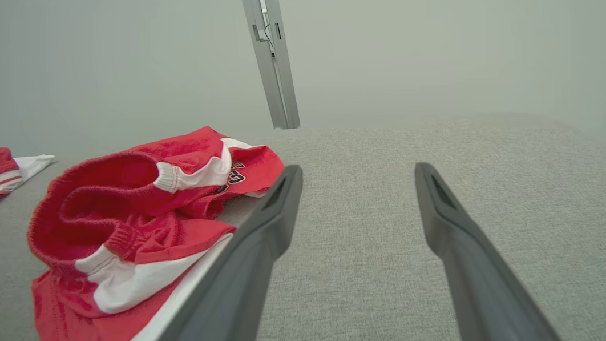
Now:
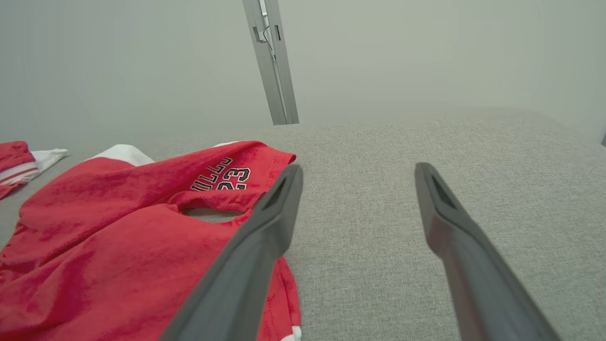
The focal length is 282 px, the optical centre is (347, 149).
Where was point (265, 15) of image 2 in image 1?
[264, 12]
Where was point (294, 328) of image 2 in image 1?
out of view
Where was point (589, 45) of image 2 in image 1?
[605, 47]
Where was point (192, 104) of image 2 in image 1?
[189, 105]
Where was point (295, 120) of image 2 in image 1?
[296, 121]
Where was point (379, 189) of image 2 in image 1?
[387, 209]
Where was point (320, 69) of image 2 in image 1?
[323, 70]
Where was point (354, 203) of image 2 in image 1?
[359, 225]
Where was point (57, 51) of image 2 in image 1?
[50, 49]
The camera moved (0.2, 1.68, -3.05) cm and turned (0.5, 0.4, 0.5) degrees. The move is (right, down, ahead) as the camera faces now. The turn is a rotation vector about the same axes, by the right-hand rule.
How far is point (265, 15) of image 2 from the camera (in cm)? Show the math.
In image 1: (264, 12)
Lens distortion: small
Corrected for the turn = (264, 12) rotated by (-0.5, -0.4, -0.5) degrees = (261, 15)
Parallax in x = 261 - 265 = -4 px, too small to triangulate
Depth by eye ≈ 67.3 cm
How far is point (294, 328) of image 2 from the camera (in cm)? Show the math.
In image 1: out of view, so can't triangulate
Depth by eye ≈ 18.8 cm
